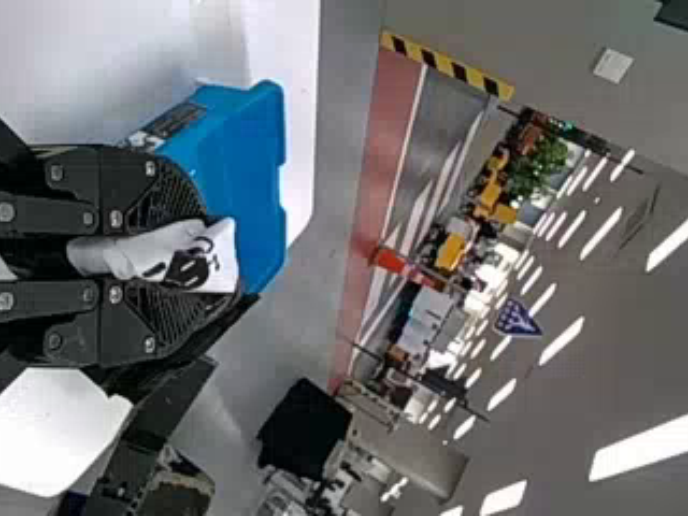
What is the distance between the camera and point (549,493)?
12.7 ft.
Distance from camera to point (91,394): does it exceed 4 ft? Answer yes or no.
No.
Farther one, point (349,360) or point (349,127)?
Point (349,360).
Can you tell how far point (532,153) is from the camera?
31.9 ft.
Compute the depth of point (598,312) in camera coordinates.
16.4 ft.
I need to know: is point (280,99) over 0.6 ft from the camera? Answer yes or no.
Yes.
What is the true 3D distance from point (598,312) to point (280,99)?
17.8 ft.
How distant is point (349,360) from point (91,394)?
21.6 ft.
